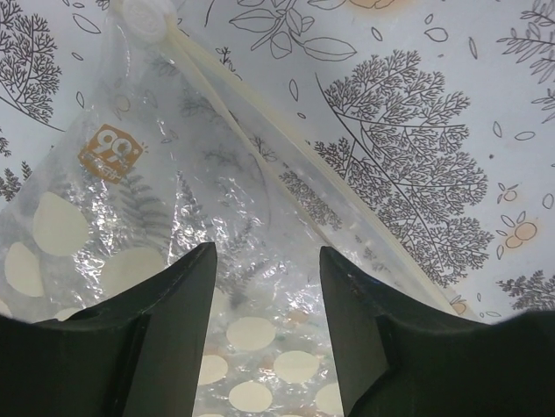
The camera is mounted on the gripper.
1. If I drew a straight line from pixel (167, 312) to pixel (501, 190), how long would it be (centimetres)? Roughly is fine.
16cm
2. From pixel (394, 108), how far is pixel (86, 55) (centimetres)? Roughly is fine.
13cm
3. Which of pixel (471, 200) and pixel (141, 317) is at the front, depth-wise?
pixel (141, 317)
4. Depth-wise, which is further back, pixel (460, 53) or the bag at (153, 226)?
the bag at (153, 226)
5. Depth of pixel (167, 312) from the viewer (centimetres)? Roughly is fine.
8cm
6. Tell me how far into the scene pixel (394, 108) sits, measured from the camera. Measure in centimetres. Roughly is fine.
15cm
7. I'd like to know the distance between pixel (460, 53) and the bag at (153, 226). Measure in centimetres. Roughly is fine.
16cm
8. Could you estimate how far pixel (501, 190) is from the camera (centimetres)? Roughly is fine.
16cm
